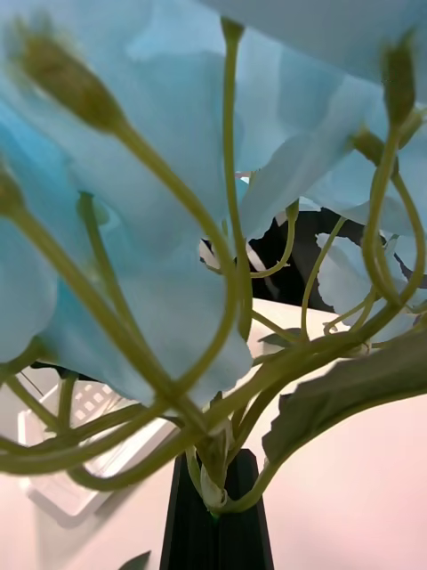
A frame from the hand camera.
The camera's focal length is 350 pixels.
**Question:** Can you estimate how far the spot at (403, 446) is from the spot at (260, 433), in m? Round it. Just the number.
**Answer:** 0.18

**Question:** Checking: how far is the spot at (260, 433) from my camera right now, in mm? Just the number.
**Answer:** 495

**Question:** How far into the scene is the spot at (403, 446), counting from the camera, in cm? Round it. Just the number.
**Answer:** 38

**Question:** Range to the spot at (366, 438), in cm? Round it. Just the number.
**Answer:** 41

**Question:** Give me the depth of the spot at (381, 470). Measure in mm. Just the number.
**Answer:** 373

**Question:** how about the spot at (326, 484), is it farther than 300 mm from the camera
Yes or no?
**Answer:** Yes.

